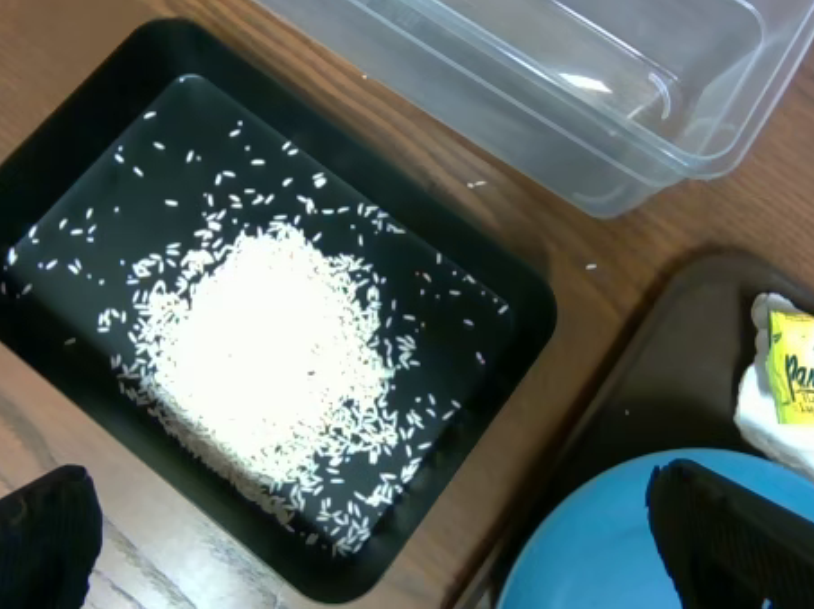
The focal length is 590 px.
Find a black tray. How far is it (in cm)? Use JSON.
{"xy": [173, 72], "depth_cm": 34.1}
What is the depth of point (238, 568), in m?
0.294
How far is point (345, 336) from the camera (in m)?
0.319
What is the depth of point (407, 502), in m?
0.301
